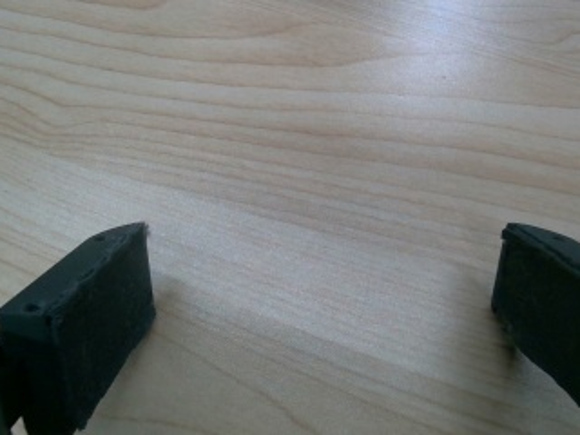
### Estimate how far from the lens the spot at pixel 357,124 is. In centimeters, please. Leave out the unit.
12.8

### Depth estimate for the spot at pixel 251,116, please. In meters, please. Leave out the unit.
0.129

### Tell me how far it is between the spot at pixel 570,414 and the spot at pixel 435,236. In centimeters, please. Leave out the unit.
5.0

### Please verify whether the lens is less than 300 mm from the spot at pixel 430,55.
yep

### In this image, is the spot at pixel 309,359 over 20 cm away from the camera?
nope

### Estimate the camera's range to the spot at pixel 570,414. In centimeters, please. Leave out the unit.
8.8

